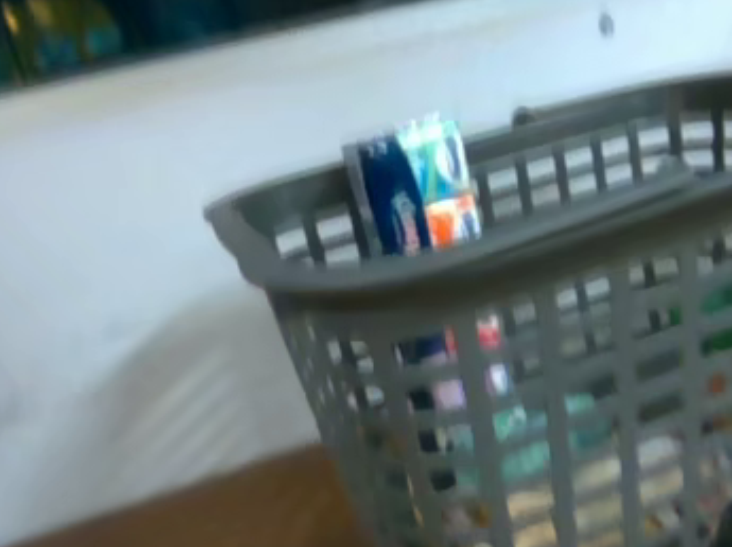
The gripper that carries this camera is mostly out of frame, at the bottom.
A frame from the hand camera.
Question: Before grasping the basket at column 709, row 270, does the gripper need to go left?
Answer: nope

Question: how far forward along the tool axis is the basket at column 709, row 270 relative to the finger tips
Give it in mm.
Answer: 205 millimetres

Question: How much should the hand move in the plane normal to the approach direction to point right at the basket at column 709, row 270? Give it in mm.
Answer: right 147 millimetres / down 48 millimetres

